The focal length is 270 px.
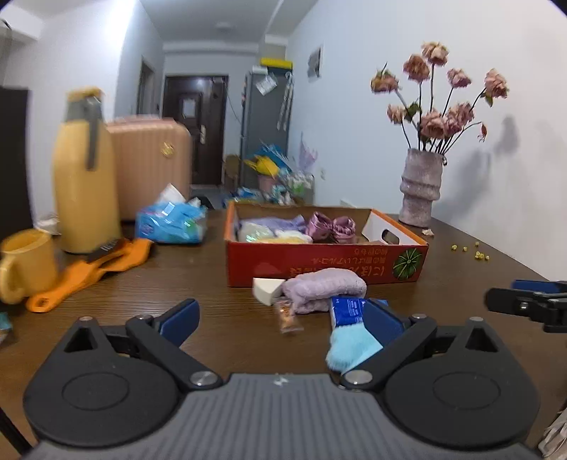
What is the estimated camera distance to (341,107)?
5.647ft

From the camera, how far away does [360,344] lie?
236mm

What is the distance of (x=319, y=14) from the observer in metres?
1.927

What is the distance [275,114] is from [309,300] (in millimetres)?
3078

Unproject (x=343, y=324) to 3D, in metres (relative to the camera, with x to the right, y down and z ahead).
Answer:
(0.068, 0.099, 0.278)

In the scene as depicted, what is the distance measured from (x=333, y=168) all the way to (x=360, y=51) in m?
0.901

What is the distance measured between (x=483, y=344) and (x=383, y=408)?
0.176 feet

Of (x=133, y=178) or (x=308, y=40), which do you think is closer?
(x=133, y=178)

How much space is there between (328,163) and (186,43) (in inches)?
147.61

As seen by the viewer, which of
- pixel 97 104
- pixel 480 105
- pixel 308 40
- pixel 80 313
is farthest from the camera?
pixel 308 40

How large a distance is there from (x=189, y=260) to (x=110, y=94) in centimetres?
272.4

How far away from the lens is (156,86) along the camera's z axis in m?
3.561

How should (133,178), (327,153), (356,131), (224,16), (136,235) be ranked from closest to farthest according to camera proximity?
(136,235), (133,178), (356,131), (327,153), (224,16)

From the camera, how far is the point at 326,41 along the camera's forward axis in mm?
1848

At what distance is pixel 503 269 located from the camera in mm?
493

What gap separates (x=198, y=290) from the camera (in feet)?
1.176

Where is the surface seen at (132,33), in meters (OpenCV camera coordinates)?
(-1.721, -2.323, 1.984)

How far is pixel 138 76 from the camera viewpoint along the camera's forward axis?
102.16 inches

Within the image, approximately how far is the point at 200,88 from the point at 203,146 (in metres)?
1.119

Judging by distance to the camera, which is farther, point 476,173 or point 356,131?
point 356,131

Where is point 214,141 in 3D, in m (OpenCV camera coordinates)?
(-1.231, -1.746, 4.534)

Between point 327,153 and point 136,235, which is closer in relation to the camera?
point 136,235

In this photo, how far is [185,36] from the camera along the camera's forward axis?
10.601 feet
